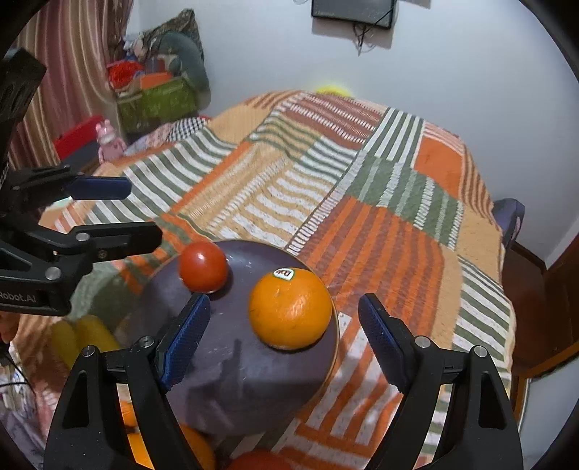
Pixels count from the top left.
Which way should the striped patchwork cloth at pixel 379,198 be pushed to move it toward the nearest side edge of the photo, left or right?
Right.
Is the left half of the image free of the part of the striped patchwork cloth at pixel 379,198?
Yes.
